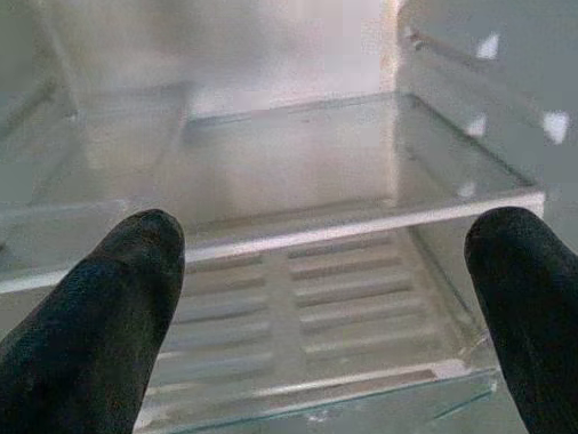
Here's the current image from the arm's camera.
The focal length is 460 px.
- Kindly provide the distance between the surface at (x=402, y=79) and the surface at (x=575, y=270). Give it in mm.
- 424 mm
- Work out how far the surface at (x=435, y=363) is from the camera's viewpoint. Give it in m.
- 0.366 m
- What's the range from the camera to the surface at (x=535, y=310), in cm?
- 7.6 cm
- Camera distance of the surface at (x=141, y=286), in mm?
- 78 mm
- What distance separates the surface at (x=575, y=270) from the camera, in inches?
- 2.9 in
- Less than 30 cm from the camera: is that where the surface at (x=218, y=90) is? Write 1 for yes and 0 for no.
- 0
